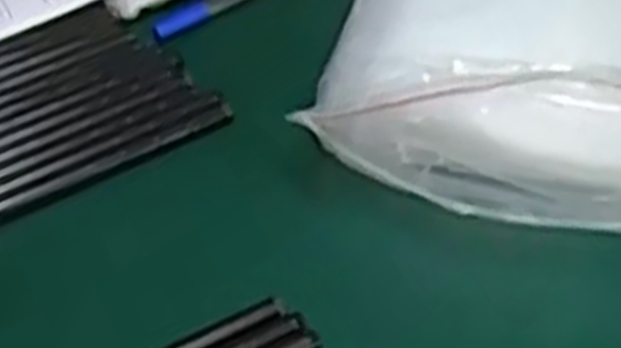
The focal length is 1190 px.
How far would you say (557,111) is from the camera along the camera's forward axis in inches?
15.35

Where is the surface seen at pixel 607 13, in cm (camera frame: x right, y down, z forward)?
(11.5, -6.3, 46.6)

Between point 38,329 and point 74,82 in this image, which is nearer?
point 38,329

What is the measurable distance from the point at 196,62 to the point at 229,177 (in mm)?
67

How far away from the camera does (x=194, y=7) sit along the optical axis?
1.653 feet

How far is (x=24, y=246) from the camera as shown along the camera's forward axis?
41.7 centimetres

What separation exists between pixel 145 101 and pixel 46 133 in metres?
0.040

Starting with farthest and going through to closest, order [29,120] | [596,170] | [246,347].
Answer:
[29,120]
[596,170]
[246,347]

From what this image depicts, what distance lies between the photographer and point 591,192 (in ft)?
1.357

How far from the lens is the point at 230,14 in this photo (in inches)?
19.90

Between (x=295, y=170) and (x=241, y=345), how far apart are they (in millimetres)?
91

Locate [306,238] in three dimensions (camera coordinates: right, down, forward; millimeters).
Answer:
(-2, 23, 426)

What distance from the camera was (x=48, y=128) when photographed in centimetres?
45.1

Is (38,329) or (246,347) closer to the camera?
(246,347)

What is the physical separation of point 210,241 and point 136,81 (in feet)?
0.243

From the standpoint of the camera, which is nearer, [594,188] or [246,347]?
[246,347]

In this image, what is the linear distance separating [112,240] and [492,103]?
143mm

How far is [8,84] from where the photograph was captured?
0.465m

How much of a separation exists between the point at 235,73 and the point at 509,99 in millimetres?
128

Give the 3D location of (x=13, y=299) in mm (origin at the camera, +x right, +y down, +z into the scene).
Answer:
(-104, 44, 417)

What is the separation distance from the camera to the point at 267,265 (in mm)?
429

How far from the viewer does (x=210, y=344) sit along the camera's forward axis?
36.1 cm

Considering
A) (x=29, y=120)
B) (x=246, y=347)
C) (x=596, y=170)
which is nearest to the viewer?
(x=246, y=347)
